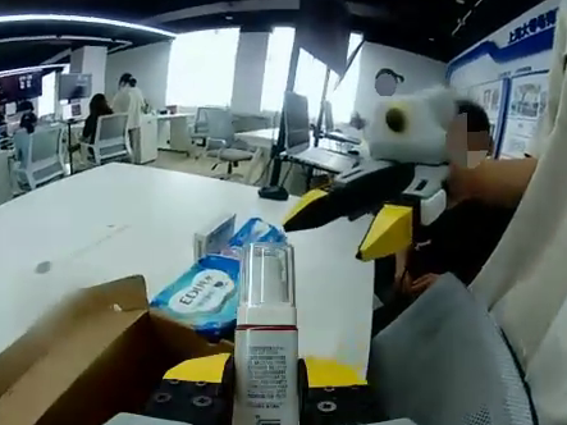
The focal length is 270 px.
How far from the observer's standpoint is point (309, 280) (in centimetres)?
49.0

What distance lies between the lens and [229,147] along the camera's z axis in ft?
10.295

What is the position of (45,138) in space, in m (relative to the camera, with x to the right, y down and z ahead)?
(-2.152, -0.741, 1.685)

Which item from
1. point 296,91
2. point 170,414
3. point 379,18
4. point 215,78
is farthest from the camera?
point 215,78

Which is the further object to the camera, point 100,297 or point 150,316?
point 100,297

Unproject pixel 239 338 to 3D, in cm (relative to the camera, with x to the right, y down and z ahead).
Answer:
(-1.8, 5.3, 10.4)

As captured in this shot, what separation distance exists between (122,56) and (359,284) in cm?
649.3

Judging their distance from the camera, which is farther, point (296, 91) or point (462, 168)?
point (296, 91)

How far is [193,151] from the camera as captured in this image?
14.676 ft

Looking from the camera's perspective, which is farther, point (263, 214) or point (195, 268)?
point (263, 214)

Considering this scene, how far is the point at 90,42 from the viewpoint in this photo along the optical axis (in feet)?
12.040

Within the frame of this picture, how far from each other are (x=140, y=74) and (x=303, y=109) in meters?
5.176

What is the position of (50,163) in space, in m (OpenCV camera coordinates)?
(-2.152, -0.520, 1.793)

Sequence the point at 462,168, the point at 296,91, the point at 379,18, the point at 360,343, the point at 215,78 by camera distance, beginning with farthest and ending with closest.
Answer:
1. the point at 215,78
2. the point at 379,18
3. the point at 296,91
4. the point at 360,343
5. the point at 462,168

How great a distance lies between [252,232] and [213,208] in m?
0.277

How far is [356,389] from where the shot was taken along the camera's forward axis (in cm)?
7.4

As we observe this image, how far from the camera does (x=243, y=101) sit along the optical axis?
4439 mm

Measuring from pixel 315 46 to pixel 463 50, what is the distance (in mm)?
3331

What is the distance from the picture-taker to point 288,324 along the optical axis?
0.355 feet

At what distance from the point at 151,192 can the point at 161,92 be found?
491.0 cm

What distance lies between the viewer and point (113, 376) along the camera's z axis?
0.621ft

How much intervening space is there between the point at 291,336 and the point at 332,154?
1.174 metres

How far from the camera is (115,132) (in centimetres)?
247.0
